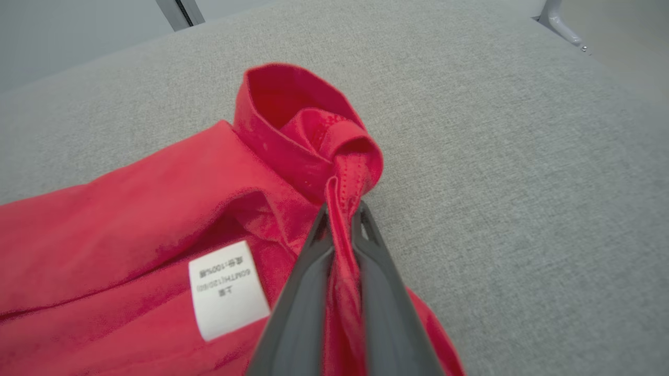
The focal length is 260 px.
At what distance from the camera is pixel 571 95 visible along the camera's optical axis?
0.165 m

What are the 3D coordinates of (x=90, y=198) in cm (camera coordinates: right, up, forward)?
(-13.6, -0.6, 14.0)

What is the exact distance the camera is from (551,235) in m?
0.121

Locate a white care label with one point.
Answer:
(227, 287)

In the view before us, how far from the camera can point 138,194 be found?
12.9 centimetres

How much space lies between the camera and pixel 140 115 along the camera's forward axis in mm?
197

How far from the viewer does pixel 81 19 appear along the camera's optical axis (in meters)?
0.533

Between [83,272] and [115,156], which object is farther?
[115,156]

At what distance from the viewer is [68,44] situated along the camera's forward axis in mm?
560

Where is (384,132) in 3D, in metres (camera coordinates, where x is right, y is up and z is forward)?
(0.032, 0.034, 0.161)

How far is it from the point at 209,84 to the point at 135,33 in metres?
0.600

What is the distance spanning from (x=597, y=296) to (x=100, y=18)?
88.4 cm

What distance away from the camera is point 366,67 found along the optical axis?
20.0cm

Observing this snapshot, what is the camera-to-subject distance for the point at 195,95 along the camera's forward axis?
202 millimetres

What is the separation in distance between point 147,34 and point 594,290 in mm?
848

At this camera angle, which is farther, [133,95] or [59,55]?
[59,55]

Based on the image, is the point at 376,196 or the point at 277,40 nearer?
the point at 376,196

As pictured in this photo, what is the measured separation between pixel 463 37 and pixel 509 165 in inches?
5.29
